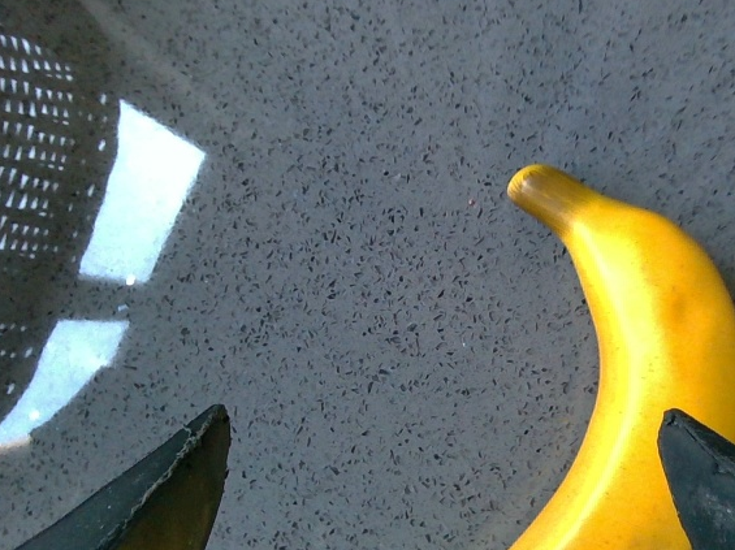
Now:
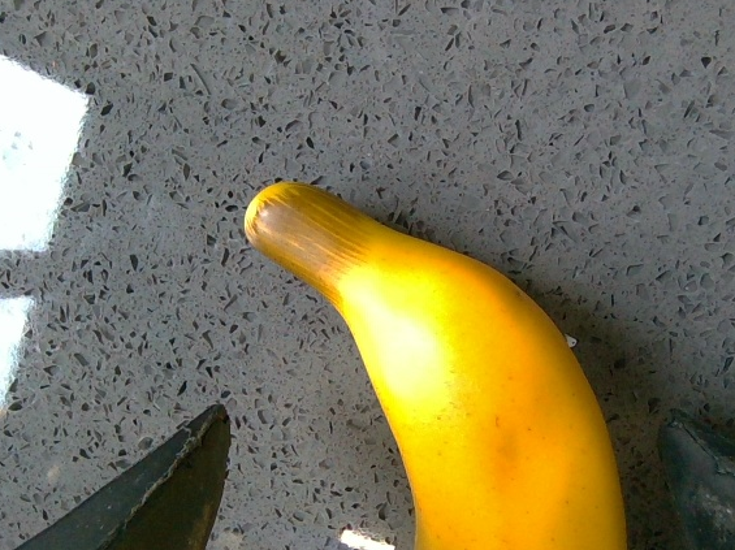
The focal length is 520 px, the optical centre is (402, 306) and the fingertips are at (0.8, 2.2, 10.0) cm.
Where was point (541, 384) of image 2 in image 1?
[699, 271]
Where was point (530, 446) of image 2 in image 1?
[692, 303]
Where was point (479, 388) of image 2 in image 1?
[662, 270]
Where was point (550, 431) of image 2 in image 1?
[704, 298]
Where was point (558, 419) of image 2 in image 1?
[708, 292]
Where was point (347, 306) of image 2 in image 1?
[577, 231]
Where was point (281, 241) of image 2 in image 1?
[538, 194]
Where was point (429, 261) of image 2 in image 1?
[627, 209]
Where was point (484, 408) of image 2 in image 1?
[665, 281]
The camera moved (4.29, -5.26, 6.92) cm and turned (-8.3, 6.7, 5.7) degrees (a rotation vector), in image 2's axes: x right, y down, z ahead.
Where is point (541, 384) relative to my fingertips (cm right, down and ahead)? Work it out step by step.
Same point in image 1: (699, 271)
Lens distortion: small
Corrected for the turn = (699, 271) rotated by (8.3, -6.7, -5.7) degrees = (621, 173)
Shift in y = 173 - 384 = -211 px
Pixels from centre = 173 - 306 = -133 px
Depth = (focal length * move down - pixels from centre * move ahead) / shift = (520 * (-5.26) - (-133) * 6.92) / (-211) = (-2735.2 - (-920.36)) / (-211) = -1814.84 / (-211) = 8.6 cm
Right of the camera = (x - centre x) * depth / focal length = (541 - 402) * 8.6 / 520 = 2.3 cm
Down from the camera = (y - centre y) * depth / focal length = (384 - 306) * 8.6 / 520 = 1.3 cm
From the fingertips = (right, down, depth) - fingertips = (2.3, 1.3, 8.6) - (0.8, 2.2, 10.0) = (1.5, -0.9, -1.4) cm
If I closed now, would that point be between the fingertips? maybe
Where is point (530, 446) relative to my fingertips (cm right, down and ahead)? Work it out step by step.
Same point in image 1: (692, 303)
Lens distortion: small
Corrected for the turn = (692, 303) rotated by (8.3, -6.7, -5.7) degrees = (615, 205)
Shift in y = 205 - 446 = -241 px
Pixels from centre = 205 - 306 = -101 px
Depth = (focal length * move down - pixels from centre * move ahead) / shift = (520 * (-5.26) - (-101) * 6.92) / (-241) = (-2735.2 - (-698.92)) / (-241) = -2036.28 / (-241) = 8.4 cm
Right of the camera = (x - centre x) * depth / focal length = (530 - 402) * 8.4 / 520 = 2.1 cm
Down from the camera = (y - centre y) * depth / focal length = (446 - 306) * 8.4 / 520 = 2.3 cm
From the fingertips = (right, down, depth) - fingertips = (2.1, 2.3, 8.4) - (0.8, 2.2, 10.0) = (1.3, 0.1, -1.6) cm
If I closed now, would that point be between the fingertips? yes
